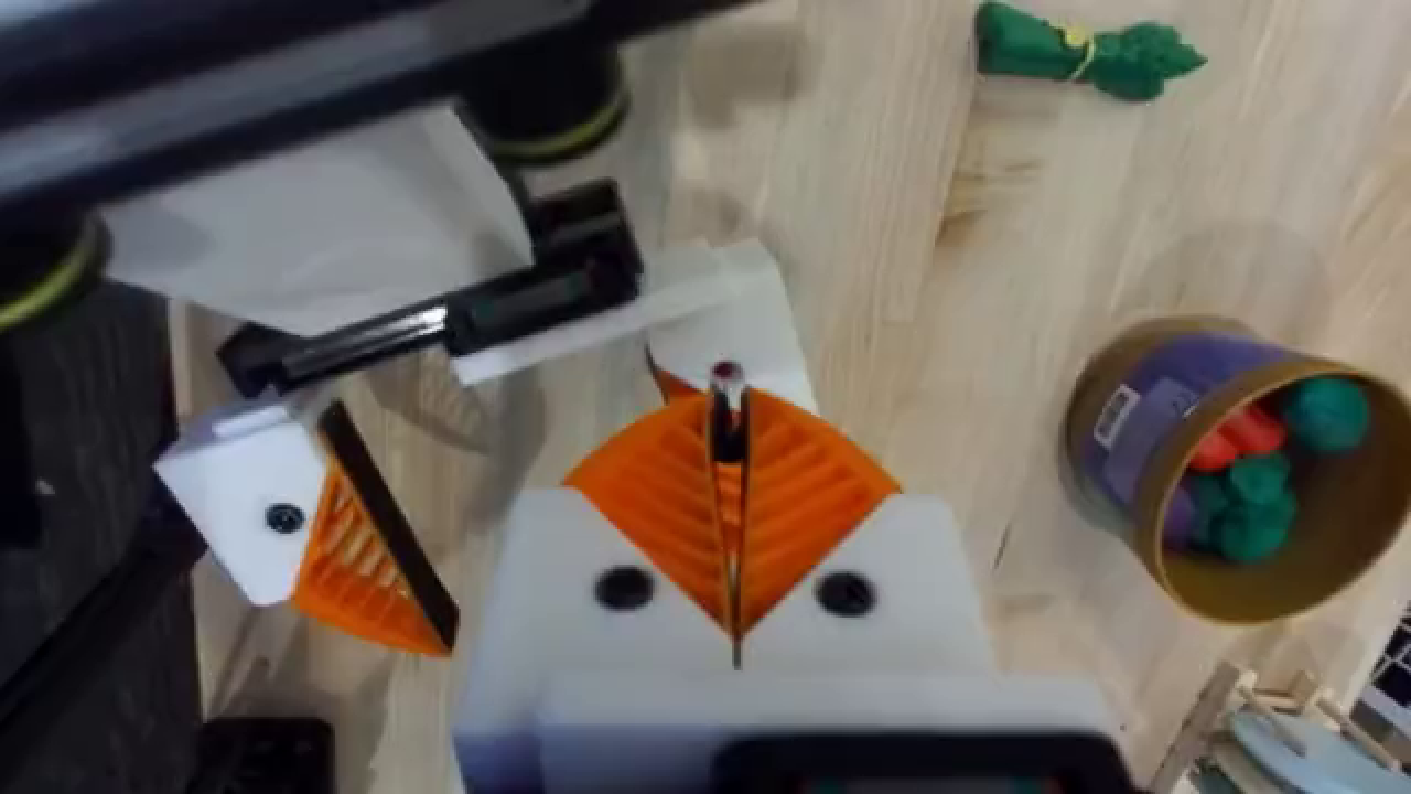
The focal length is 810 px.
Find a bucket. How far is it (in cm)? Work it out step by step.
Position in the image: (1187, 367)
Endpoints: (1181, 603), (1280, 348)
Size in the image = sqrt((1280 - 1181)**2 + (603 - 348)**2) = 274 px
Actual size ~ 13.6 cm
Depth = focal length * actual size / size in the image = 810 * 13.6 / 274 = 40.2 cm
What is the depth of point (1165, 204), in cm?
42.1
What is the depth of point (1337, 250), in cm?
44.7
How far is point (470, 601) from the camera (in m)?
0.45
